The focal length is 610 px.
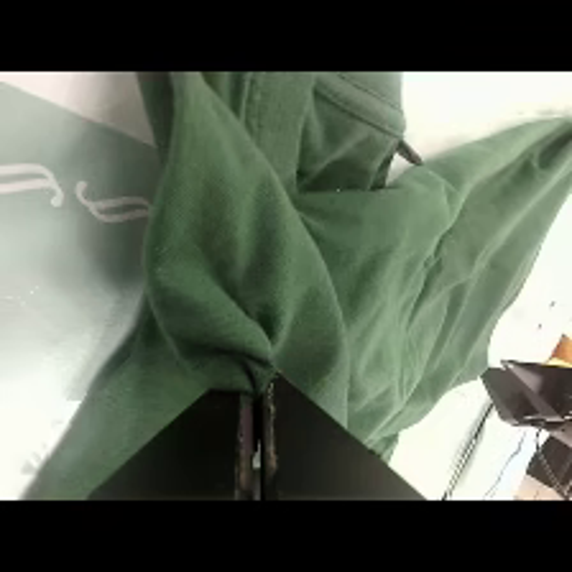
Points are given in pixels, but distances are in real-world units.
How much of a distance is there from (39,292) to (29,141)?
0.04 meters

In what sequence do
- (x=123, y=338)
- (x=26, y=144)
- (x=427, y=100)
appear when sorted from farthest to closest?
(x=427, y=100) > (x=123, y=338) > (x=26, y=144)

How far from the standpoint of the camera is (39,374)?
0.585ft

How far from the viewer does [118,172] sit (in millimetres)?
171

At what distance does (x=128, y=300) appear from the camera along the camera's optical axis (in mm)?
195

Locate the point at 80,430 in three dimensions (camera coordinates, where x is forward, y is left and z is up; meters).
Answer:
(0.196, 0.059, -0.043)

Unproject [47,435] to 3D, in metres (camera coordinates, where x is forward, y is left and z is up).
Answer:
(0.192, 0.068, -0.044)

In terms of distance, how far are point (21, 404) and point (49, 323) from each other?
0.03m

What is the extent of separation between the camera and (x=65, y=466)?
195 millimetres

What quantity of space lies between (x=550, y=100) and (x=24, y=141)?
0.43 meters

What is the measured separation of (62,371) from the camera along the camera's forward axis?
0.608ft

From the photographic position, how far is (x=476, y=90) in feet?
1.13

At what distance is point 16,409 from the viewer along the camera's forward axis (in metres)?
0.18

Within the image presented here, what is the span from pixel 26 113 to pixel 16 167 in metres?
0.01

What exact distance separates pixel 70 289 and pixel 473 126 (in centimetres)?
27.6

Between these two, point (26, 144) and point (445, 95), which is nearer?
point (26, 144)

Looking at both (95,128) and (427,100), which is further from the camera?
(427,100)

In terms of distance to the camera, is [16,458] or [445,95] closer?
[16,458]

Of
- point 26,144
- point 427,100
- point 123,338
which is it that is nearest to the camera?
point 26,144

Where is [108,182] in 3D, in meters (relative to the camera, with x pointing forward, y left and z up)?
(0.170, 0.044, 0.031)

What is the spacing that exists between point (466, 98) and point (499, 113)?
6.5 centimetres

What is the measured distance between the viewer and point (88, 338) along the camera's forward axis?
18.8 cm

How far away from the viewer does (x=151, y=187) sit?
0.18 metres
